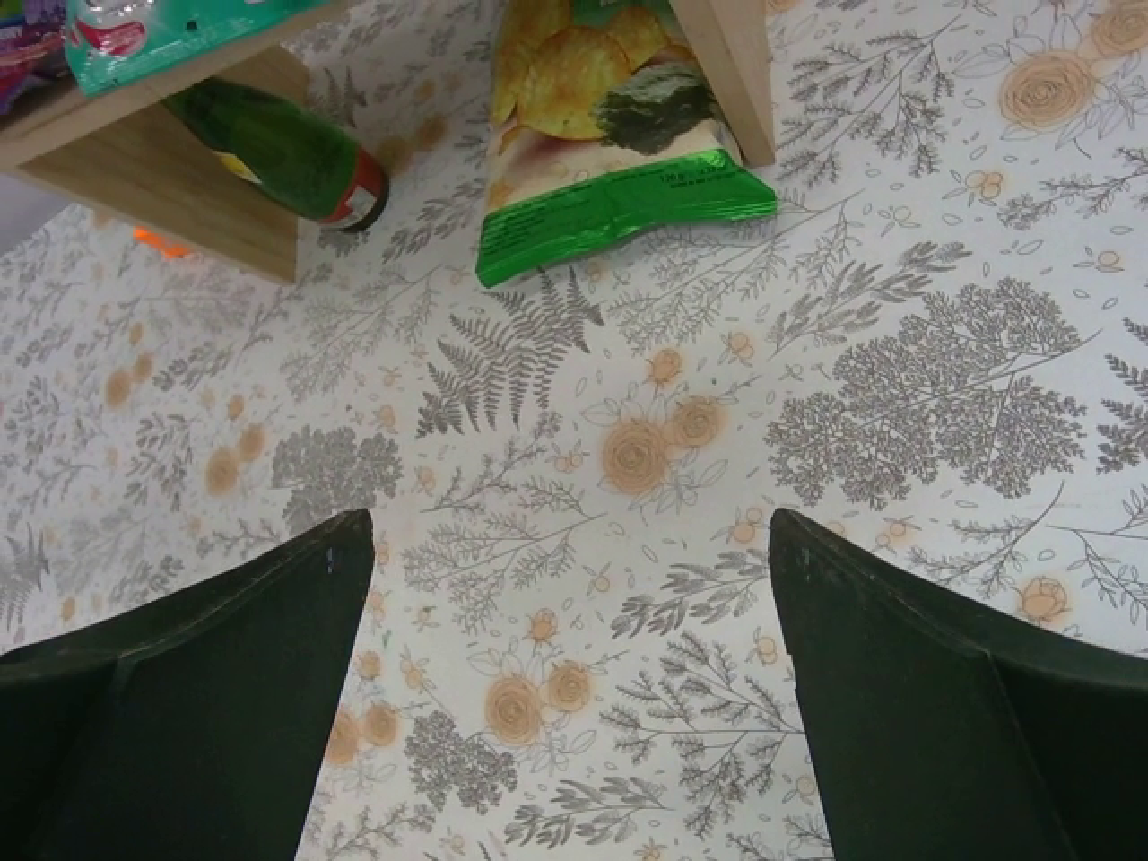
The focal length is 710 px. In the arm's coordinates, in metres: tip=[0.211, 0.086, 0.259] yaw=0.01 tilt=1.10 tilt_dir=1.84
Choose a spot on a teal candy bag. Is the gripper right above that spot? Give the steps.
Teal candy bag: at (121, 40)
Where the gripper would land: (788, 543)
Gap right in the image: about -0.222 m
Gap up in the image: about 0.209 m
Image right, in the arm's axes = (cos(yaw), sin(yaw)) = (cos(0.01), sin(0.01)) = (1.000, 0.010)
Image up, in the arm's axes = (-sin(yaw), cos(yaw)) = (-0.010, 1.000)
Move = gap right * image right + gap up * image up = -0.222 * (1.000, 0.010) + 0.209 * (-0.010, 1.000) = (-0.224, 0.207) m
New position = tip + move = (0.211, 0.086) + (-0.224, 0.207) = (-0.013, 0.293) m
Length of the move = sqrt((-0.224)^2 + 0.207^2) = 0.305 m
Lined up (within 0.02 m)? 0.305 >= 0.02, so no
